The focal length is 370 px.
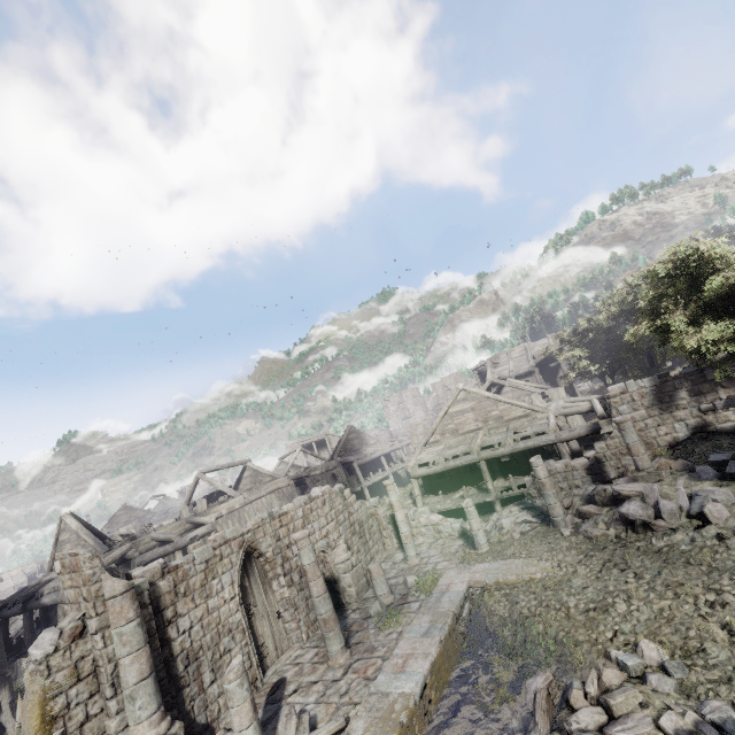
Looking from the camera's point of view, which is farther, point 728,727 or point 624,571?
point 624,571

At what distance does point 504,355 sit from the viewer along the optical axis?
43.2 m

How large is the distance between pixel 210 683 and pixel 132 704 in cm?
253

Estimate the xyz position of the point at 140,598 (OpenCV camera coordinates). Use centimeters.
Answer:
(-585, 597, 948)

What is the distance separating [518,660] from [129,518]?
70827 mm

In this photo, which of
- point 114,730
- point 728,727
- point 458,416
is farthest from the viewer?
point 458,416

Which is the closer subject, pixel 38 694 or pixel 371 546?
pixel 38 694

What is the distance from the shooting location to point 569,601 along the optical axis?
10484 mm

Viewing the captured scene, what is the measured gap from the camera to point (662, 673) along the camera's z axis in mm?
7445

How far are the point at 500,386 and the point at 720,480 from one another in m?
24.5

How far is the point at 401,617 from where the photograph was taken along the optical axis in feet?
42.3

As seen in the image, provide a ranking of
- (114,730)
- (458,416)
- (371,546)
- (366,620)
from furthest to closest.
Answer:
1. (458,416)
2. (371,546)
3. (366,620)
4. (114,730)

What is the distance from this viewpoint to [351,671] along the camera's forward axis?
1067 centimetres

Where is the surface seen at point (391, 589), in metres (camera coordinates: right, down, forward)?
(1.00, 9.47, 15.66)

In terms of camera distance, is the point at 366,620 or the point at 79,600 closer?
the point at 79,600

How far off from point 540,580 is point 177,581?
11.3 metres

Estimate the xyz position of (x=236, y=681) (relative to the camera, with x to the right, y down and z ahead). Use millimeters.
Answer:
(-3053, 7292, 8531)

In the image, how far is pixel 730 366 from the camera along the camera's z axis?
1406cm

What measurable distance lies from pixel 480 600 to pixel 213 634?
8.59 metres

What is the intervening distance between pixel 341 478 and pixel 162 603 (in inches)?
1111

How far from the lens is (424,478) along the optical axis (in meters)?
24.5

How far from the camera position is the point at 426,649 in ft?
32.8

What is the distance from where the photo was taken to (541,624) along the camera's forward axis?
10.1 m
